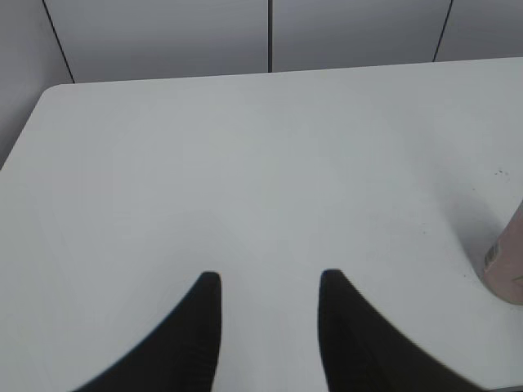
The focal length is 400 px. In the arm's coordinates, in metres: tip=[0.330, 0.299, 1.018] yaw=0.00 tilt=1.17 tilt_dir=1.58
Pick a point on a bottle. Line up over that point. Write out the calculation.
Bottle: pixel (508, 263)
Spot straight below the gripper: below the image
Offset right in the image: about 0.216 m
Offset up in the image: about 0.153 m
Image right, in the arm's axes = (cos(yaw), sin(yaw)) = (cos(0.00), sin(0.00)) = (1.000, 0.000)
Image up, in the arm's axes = (-sin(yaw), cos(yaw)) = (0.000, 1.000)
Move = offset right * image right + offset up * image up = 0.216 * (1.000, 0.000) + 0.153 * (0.000, 1.000) = (0.216, 0.153) m
New position = tip + move = (0.330, 0.299) + (0.216, 0.153) = (0.546, 0.452) m
Distance to move = sqrt(0.216^2 + 0.153^2) = 0.265 m
Lined up before the move (within 0.02 m)? 0.265 >= 0.02, so no
